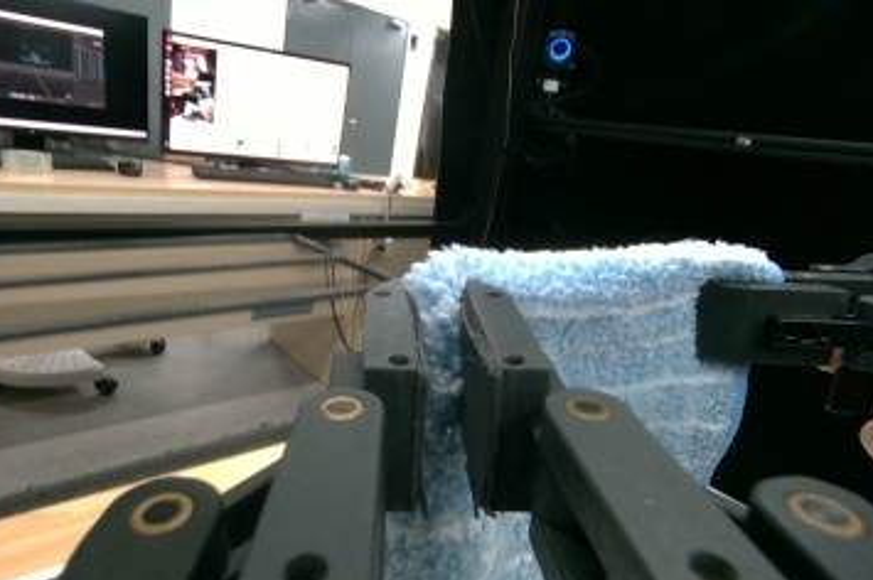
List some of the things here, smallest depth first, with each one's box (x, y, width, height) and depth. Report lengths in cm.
black computer mouse: [116, 160, 27, 17], 142.2 cm
black computer monitor: [160, 29, 189, 136], 167.3 cm
black keyboard: [192, 162, 150, 27], 171.9 cm

